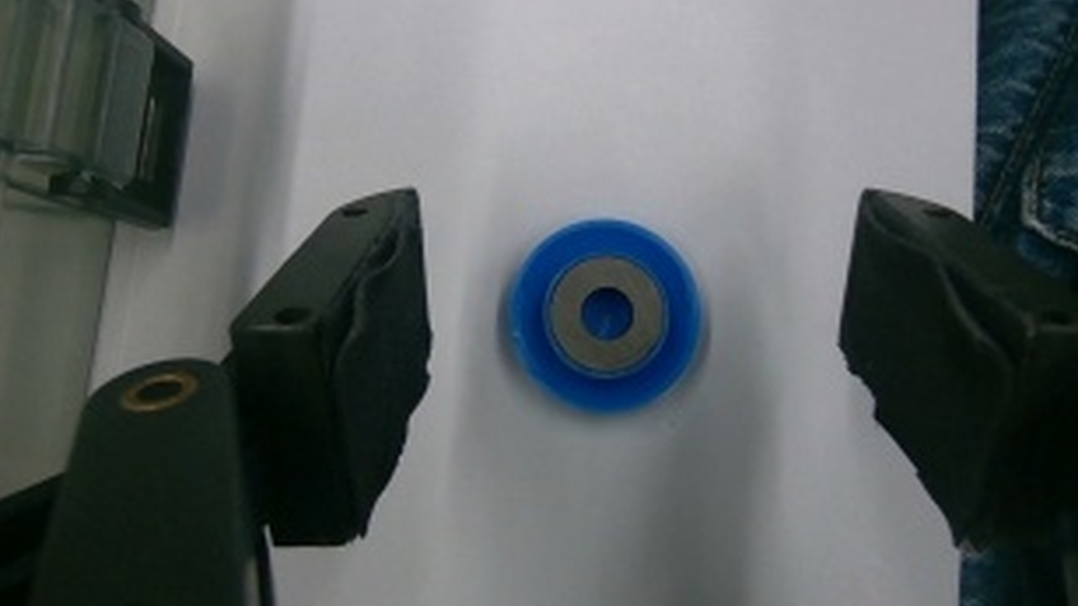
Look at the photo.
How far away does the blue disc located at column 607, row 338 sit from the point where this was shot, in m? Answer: About 0.118 meters.
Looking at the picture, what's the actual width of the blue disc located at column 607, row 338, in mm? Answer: Roughly 30 millimeters.
